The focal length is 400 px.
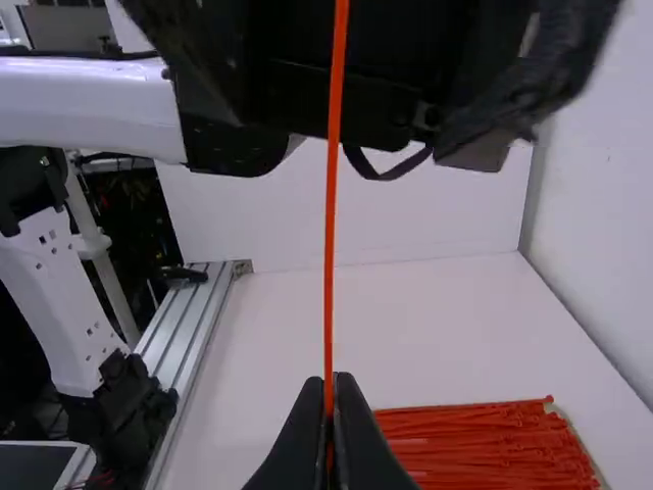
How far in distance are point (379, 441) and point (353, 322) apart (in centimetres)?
70.5

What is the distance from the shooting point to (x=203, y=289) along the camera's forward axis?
836 mm

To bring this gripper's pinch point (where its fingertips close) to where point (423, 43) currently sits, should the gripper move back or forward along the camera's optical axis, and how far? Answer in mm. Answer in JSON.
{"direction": "forward", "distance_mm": 24}

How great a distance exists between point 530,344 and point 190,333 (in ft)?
1.939

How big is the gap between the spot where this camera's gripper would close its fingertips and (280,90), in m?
0.089

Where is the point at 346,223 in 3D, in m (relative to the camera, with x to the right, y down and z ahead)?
(0.041, -0.059, 0.881)

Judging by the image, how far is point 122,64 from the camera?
237 millimetres

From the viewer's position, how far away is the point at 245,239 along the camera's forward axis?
0.904 metres

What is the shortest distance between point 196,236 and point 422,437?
0.626 m

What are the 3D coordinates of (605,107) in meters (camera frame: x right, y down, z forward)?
(0.436, -0.223, 0.621)

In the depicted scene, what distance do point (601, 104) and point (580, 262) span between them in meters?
0.273

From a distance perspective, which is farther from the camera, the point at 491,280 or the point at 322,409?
the point at 491,280

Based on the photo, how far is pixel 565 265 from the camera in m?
0.772

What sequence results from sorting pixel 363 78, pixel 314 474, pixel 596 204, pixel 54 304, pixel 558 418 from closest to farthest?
pixel 314 474
pixel 363 78
pixel 54 304
pixel 558 418
pixel 596 204

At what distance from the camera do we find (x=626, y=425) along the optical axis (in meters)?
0.533

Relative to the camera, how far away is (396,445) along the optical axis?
0.532m

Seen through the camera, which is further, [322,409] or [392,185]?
[392,185]

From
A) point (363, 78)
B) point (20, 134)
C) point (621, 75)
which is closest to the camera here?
point (363, 78)

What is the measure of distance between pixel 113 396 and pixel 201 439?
0.177 metres

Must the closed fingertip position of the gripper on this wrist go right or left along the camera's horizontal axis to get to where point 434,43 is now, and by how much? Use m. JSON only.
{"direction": "right", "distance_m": 0.031}

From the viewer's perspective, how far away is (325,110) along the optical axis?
12.3cm

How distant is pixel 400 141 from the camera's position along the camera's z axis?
0.127 meters

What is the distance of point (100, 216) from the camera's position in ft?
5.743

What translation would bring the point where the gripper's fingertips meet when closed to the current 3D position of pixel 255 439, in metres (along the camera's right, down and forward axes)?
(-0.102, 0.232, 0.465)

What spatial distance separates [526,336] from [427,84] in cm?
67.8

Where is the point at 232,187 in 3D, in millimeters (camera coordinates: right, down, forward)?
(-201, -131, 841)

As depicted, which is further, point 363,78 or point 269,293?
point 269,293
